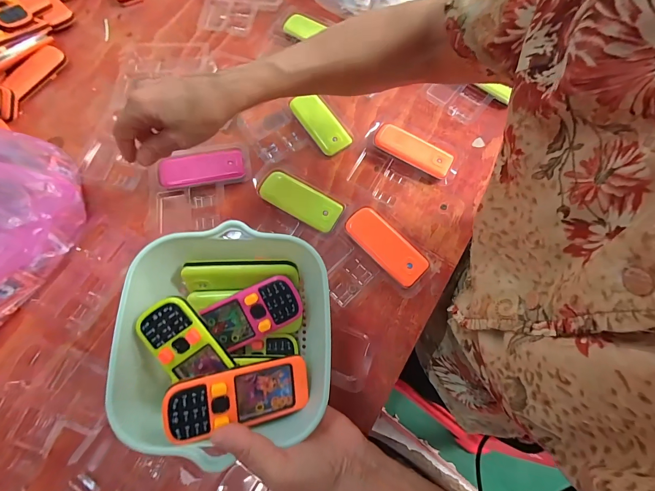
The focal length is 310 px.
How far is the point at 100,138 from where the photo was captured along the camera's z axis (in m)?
0.421

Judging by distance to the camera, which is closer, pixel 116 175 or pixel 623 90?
pixel 623 90

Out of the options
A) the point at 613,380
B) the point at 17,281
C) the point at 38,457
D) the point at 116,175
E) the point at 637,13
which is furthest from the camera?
the point at 116,175

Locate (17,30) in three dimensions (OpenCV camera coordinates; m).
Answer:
(-0.455, -0.316, 0.452)

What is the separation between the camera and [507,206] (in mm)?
263

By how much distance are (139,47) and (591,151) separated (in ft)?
1.933

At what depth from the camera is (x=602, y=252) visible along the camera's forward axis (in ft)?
0.612

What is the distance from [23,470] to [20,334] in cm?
13.5

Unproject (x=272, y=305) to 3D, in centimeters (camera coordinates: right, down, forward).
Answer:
(-4.8, 5.2, 26.6)

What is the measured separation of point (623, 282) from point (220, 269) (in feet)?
0.938

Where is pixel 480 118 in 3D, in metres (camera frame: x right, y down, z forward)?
(0.218, -0.181, 0.437)

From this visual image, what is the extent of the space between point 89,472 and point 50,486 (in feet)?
0.125

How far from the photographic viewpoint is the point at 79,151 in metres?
0.425

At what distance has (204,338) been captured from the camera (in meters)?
0.241

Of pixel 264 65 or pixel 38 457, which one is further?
pixel 38 457

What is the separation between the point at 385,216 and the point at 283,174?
140mm

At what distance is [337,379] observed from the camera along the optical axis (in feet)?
1.022

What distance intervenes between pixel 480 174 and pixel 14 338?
0.591m

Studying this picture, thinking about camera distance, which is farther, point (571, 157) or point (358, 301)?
point (358, 301)

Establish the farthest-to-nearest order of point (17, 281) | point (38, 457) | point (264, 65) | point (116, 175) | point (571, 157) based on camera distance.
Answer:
point (116, 175) → point (17, 281) → point (38, 457) → point (264, 65) → point (571, 157)

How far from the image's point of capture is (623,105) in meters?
0.172

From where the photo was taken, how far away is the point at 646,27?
153 millimetres

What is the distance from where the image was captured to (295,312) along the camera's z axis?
26.8cm
